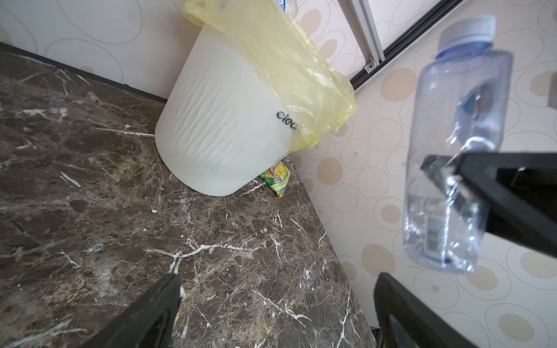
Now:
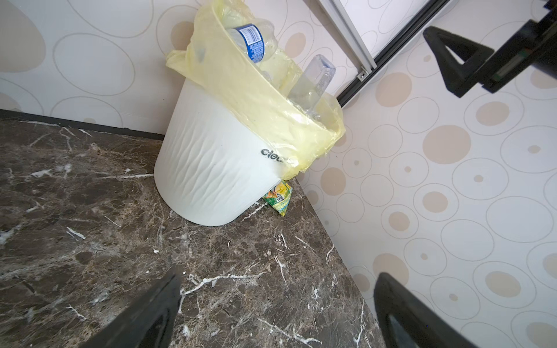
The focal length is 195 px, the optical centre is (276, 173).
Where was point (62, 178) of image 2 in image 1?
[57, 121]
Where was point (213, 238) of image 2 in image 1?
[212, 207]
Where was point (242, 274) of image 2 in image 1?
[238, 246]
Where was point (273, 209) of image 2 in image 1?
[271, 190]
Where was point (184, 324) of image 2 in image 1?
[181, 286]
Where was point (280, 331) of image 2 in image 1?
[273, 304]
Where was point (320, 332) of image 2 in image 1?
[309, 310]
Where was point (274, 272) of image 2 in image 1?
[269, 249]
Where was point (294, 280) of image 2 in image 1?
[288, 259]
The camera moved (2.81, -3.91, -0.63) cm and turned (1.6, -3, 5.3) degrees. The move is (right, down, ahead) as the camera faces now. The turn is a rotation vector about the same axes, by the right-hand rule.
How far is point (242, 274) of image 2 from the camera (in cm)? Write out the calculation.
In image 1: (238, 246)
Lens distortion: small, but non-square pixels can throw off triangulation
Estimated depth ~ 39.5 cm
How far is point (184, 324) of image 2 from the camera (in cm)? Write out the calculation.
In image 1: (181, 286)
Lens distortion: small, but non-square pixels can throw off triangulation
Estimated depth ~ 29.0 cm
